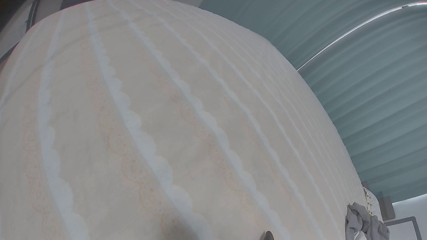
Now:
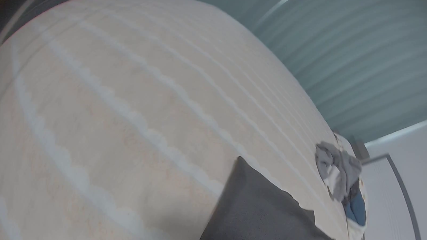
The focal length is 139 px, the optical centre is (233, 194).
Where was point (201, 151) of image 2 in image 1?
[230, 221]
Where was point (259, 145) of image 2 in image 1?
[295, 213]
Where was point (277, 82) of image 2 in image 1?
[319, 132]
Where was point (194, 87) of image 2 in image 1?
[237, 134]
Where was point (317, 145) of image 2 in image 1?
[349, 206]
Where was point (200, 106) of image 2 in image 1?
[241, 160]
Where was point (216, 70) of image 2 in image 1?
[264, 115]
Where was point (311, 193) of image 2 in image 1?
out of view
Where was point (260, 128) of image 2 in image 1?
[299, 191]
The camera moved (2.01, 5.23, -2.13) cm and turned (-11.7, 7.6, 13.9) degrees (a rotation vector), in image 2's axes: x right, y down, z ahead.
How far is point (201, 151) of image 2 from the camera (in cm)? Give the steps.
Match in image 1: (230, 221)
Lens distortion: small
Corrected for the turn = (230, 221) rotated by (11.7, -7.6, -13.9) degrees = (215, 195)
Disparity in y = 195 − 151 = 44 px
Pixels from centre = 195 − 194 = 1 px
Depth = (focal length × move down − pixels from centre × move ahead) ÷ disparity = (139 × 5.23 − 1 × (-2.13)) ÷ 44 = (726.97 − (-2.13)) ÷ 44 = 729.1 ÷ 44 = 16.6 cm
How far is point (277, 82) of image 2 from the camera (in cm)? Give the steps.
Match in image 1: (319, 132)
Lens distortion: too large to triangulate
Depth ≈ 43.2 cm
